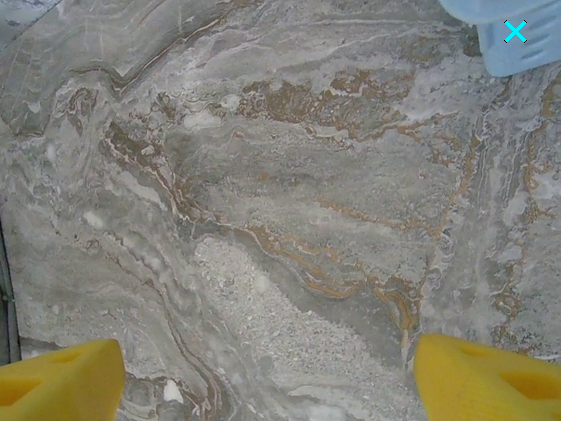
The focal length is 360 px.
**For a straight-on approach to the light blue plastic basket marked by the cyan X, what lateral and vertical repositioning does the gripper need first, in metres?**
Right: 0.090 m, up: 0.077 m.

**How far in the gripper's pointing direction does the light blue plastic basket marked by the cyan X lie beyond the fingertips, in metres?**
0.077 m.

